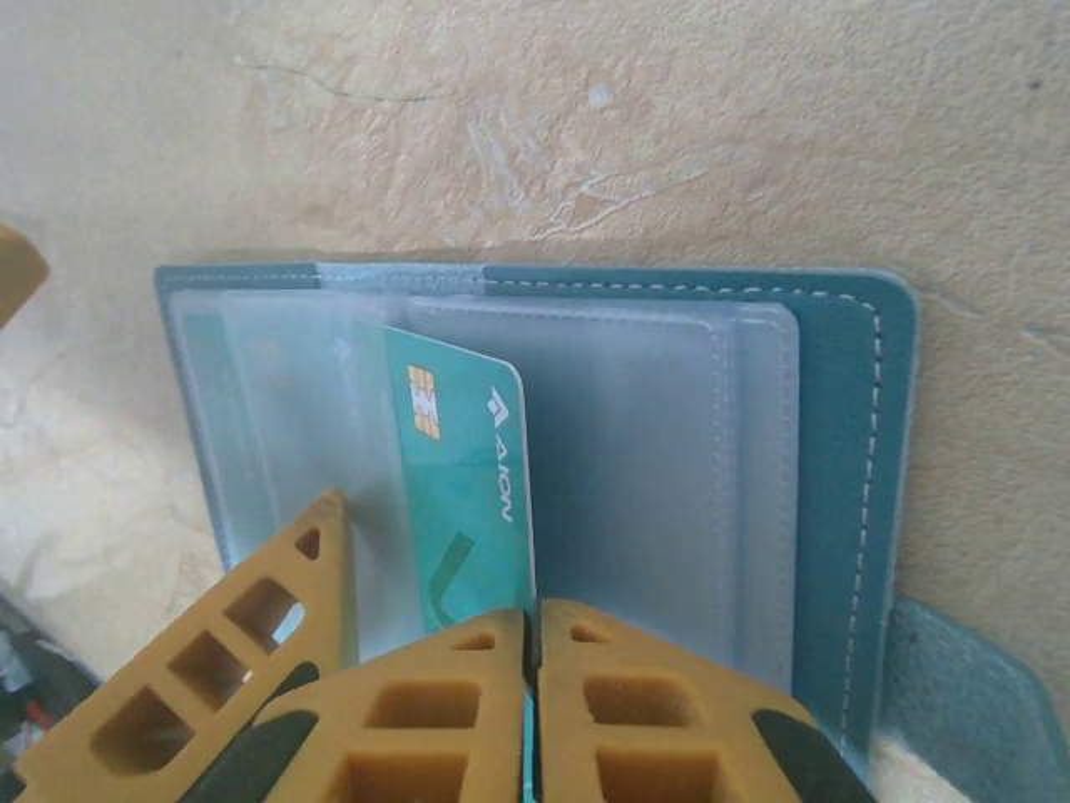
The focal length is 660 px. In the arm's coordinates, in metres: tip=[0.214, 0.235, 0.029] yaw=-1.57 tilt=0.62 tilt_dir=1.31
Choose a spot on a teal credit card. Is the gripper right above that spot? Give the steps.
Teal credit card: pixel (458, 400)
Going straight down, the gripper lands at: (591, 583)
Gap right in the image ≈ -0.018 m
Gap up in the image ≈ 0.030 m
Image right, in the arm's axes = (cos(yaw), sin(yaw)) = (cos(-1.57), sin(-1.57)) = (0.001, -1.000)
Image up, in the arm's axes = (-sin(yaw), cos(yaw)) = (1.000, 0.001)
Move = gap right × image right + gap up × image up = -0.018 × (0.001, -1.000) + 0.030 × (1.000, 0.001) = (0.030, 0.018) m
Goal = tip + move = (0.214, 0.235) + (0.030, 0.018) = (0.244, 0.253) m
Distance to move = √(0.030² + 0.018²) = 0.035 m
Lined up (within 0.02 m)? 0.035 ≥ 0.02, so no
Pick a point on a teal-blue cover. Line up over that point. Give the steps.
Teal-blue cover: pixel (856, 317)
Going straight down, the gripper lands at: (591, 583)
Gap right in the image ≈ 0.033 m
Gap up in the image ≈ 0.047 m
Image right, in the arm's axes = (cos(yaw), sin(yaw)) = (cos(-1.57), sin(-1.57)) = (0.001, -1.000)
Image up, in the arm's axes = (-sin(yaw), cos(yaw)) = (1.000, 0.001)
Move = gap right × image right + gap up × image up = 0.033 × (0.001, -1.000) + 0.047 × (1.000, 0.001) = (0.047, -0.033) m
Goal = tip + move = (0.214, 0.235) + (0.047, -0.033) = (0.261, 0.202) m
Distance to move = √(0.047² + (-0.033)²) = 0.057 m
Lined up to begin with (within 0.02 m)? 0.057 ≥ 0.02, so no
